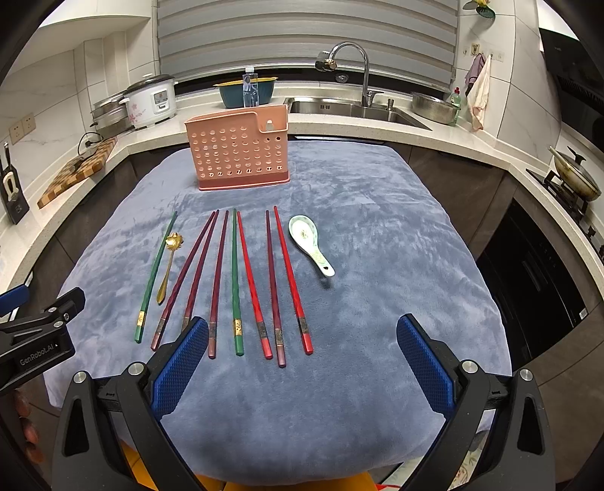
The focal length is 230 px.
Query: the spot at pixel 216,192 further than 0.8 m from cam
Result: no
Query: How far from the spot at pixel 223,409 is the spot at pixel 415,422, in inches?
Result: 7 in
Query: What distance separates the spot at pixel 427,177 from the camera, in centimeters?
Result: 74 cm
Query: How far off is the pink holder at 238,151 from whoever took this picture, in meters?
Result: 0.38 m
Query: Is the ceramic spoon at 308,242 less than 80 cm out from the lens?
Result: yes
